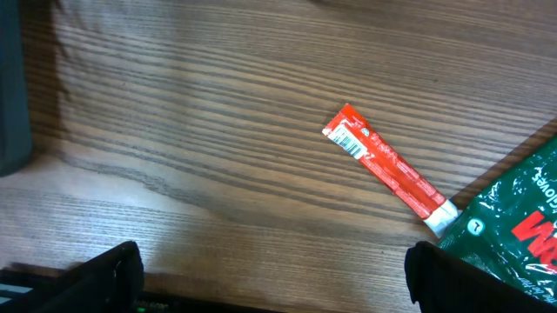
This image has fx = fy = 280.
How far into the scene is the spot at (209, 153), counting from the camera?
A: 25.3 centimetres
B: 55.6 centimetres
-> A
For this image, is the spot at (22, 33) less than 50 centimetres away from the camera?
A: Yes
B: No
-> A
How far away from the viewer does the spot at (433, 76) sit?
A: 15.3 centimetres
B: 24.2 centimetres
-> B
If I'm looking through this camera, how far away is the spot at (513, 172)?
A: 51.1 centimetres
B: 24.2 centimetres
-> B
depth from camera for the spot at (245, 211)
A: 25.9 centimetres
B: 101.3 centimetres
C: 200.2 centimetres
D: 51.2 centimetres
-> A
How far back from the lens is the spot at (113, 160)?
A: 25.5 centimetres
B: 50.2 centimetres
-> A
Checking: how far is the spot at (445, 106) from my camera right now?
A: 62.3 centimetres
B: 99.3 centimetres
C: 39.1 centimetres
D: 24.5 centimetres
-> D
